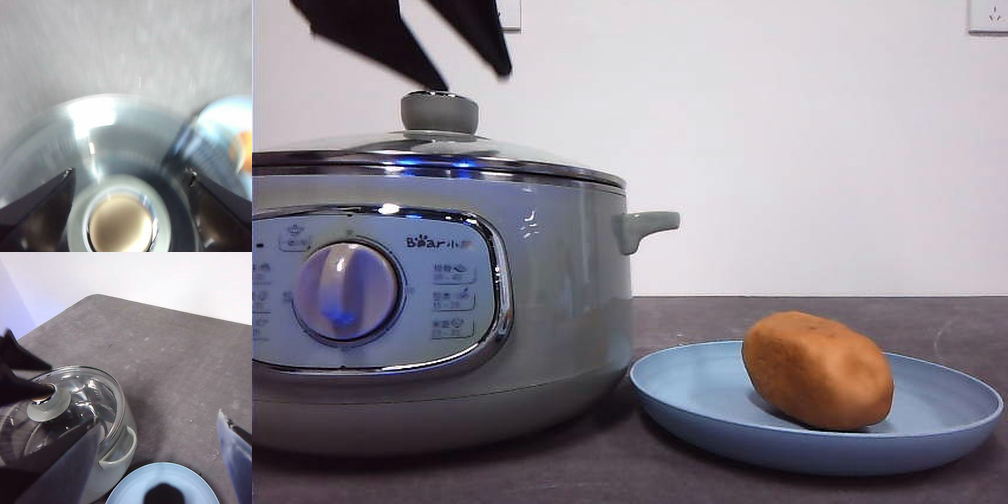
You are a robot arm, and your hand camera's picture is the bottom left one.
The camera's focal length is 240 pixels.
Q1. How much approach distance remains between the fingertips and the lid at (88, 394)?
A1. 340 millimeters

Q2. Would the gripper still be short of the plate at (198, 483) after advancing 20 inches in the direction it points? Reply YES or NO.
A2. NO

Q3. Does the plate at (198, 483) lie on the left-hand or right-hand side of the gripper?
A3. Right

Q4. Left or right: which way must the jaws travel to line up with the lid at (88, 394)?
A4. Left

